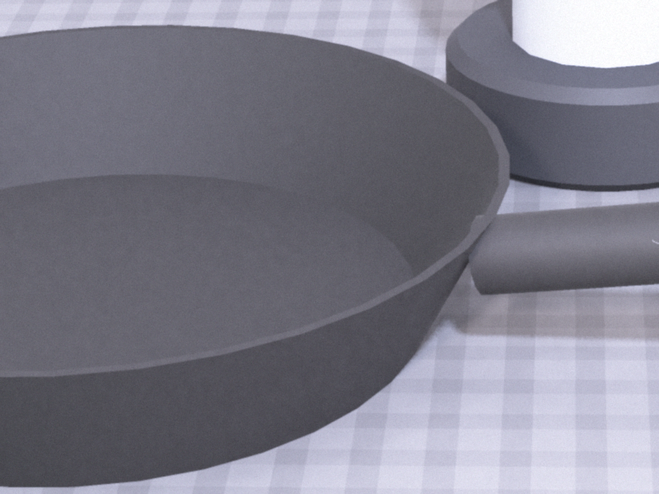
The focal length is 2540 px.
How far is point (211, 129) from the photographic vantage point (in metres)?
0.814

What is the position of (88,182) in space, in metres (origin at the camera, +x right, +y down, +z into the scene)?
(-0.077, -0.021, 0.813)

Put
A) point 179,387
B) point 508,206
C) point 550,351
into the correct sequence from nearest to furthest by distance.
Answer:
point 179,387 < point 550,351 < point 508,206

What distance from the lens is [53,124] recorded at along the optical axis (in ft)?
2.683

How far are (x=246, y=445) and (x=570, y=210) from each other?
10.6cm

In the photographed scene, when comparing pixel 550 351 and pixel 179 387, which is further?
pixel 550 351

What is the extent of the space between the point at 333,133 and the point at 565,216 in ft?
0.462

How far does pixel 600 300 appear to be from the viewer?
28.80 inches

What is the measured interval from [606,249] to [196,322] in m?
0.127

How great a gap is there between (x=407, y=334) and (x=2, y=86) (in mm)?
206

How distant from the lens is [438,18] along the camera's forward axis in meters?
0.947

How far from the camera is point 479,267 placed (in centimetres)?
67.5

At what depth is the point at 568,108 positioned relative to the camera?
0.786m

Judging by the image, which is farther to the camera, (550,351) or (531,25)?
(531,25)

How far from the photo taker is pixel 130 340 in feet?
2.338

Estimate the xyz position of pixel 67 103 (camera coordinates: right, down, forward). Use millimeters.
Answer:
(-85, -46, 819)

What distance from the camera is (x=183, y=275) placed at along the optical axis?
74.9cm

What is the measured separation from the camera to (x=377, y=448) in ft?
2.167

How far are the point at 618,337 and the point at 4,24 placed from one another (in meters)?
0.340

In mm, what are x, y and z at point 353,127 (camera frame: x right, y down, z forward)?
(8, -37, 789)

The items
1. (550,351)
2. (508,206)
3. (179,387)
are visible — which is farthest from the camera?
(508,206)

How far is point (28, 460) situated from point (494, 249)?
0.443 ft

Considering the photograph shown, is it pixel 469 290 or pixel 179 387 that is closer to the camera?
pixel 179 387
